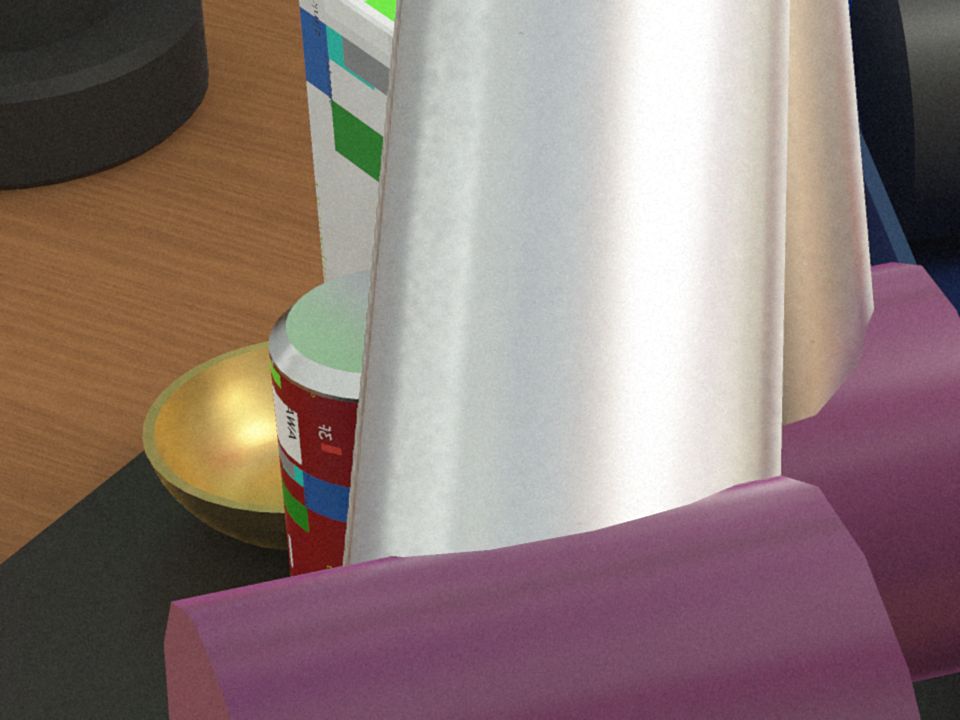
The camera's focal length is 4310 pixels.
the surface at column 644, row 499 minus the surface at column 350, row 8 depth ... -384 mm.
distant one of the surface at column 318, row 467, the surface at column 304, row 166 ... The surface at column 304, row 166.
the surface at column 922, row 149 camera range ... 1161 mm.
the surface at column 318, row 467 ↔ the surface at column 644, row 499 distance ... 353 mm.
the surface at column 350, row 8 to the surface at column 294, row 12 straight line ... 403 mm.
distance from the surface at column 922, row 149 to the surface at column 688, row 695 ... 624 mm.
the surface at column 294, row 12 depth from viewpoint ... 1368 mm.
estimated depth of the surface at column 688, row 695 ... 552 mm.
